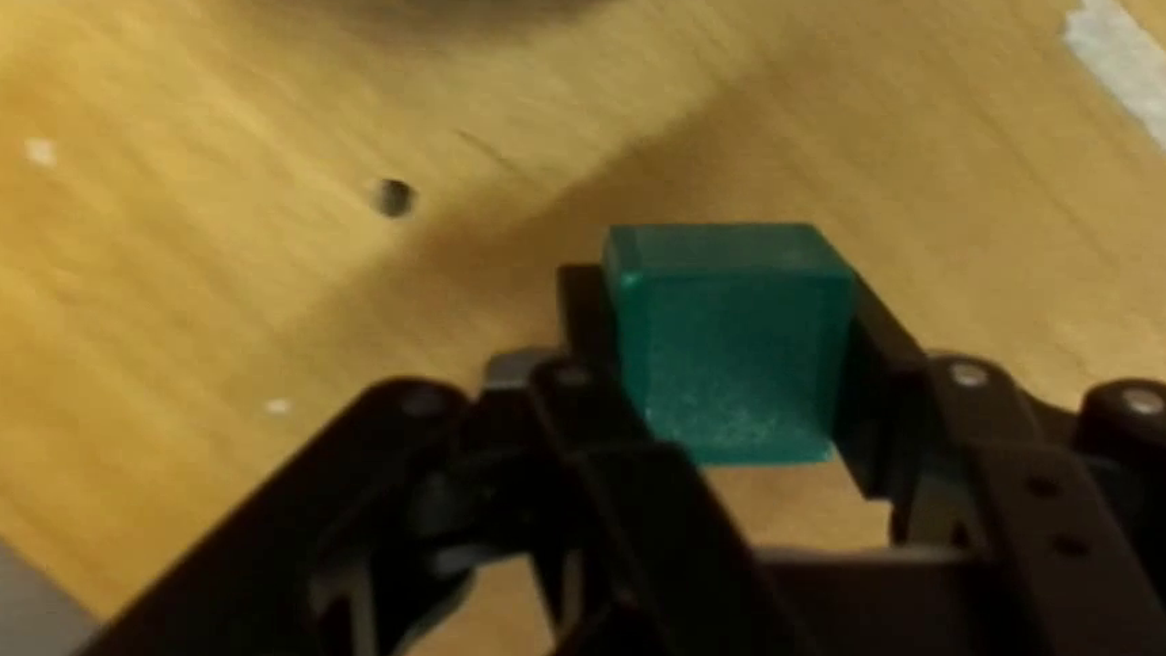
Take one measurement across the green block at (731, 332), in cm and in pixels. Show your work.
True span ≈ 3.9 cm
Edges: (730, 225), (733, 465)
Span in pixels = √((733 - 730)² + (465 - 225)²) = 240 px
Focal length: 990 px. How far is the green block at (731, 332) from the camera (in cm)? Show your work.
Distance from the camera = focal length · true span / span in pixels = 990 · 3.9 / 240 = 16.1 cm
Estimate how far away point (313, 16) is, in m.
0.237
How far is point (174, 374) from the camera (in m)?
0.265
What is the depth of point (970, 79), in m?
0.224
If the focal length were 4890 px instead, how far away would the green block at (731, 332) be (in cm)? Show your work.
Distance from the camera = focal length · true span / span in pixels = 4890 · 3.9 / 240 = 79.5 cm
